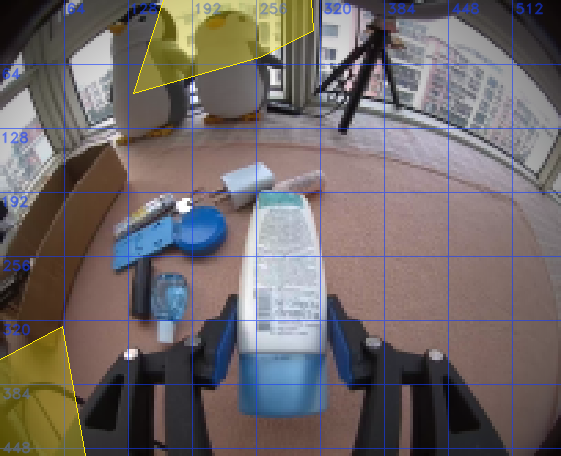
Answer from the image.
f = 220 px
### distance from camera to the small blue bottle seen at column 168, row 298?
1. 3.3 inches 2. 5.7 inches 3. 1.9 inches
2.

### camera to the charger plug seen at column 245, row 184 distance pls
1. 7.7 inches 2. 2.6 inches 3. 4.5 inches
1.

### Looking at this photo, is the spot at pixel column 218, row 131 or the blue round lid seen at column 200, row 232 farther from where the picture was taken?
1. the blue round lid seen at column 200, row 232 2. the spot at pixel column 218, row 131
2.

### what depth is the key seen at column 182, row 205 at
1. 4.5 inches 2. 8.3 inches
2.

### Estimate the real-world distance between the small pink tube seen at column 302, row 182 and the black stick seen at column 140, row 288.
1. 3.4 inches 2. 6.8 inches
2.

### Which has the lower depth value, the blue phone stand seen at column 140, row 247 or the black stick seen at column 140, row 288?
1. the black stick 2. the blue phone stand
1.

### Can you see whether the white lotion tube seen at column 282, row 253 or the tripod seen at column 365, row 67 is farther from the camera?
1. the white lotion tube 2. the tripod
2.

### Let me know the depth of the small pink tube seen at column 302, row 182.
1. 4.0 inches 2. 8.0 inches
2.

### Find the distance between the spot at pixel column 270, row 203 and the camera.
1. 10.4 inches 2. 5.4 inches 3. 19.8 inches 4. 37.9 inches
2.

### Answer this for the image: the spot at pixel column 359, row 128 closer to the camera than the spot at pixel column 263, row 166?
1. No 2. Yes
1.

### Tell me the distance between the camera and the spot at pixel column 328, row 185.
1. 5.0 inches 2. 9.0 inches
2.

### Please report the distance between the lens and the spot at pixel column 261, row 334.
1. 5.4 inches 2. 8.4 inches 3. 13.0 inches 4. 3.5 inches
4.

